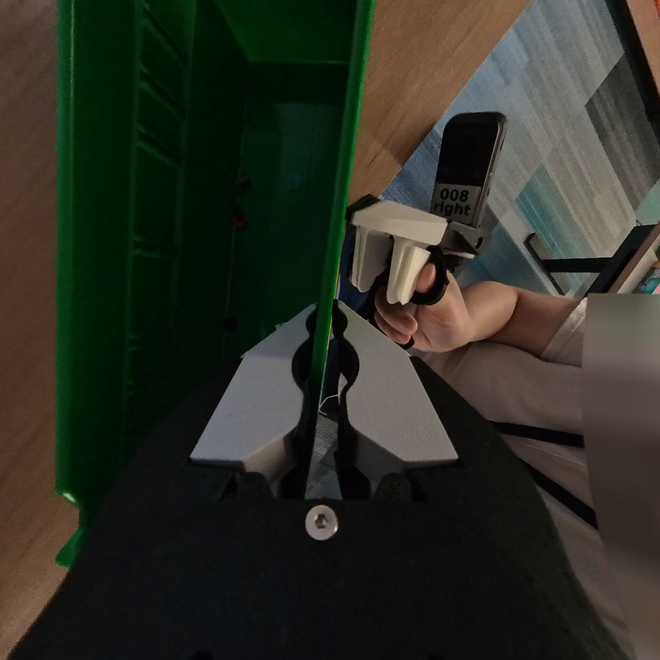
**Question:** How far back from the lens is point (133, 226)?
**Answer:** The range from the camera to point (133, 226) is 12.5 centimetres.

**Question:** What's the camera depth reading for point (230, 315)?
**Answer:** The scene depth at point (230, 315) is 20.5 centimetres.

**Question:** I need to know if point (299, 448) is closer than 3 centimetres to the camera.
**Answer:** No

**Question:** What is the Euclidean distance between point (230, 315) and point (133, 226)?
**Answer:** Going straight from point (230, 315) to point (133, 226) covers 8.9 centimetres.

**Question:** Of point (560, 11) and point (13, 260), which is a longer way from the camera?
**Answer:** Between point (560, 11) and point (13, 260), the greater distance from the camera belongs to point (560, 11).

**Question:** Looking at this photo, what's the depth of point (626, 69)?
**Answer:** From the viewpoint of this photo, point (626, 69) is 178.0 centimetres away.

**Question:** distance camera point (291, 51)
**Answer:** The distance between the lens and point (291, 51) is 16.5 centimetres.

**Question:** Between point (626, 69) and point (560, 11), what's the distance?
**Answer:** distance from point (626, 69) to point (560, 11) is roughly 66.8 centimetres

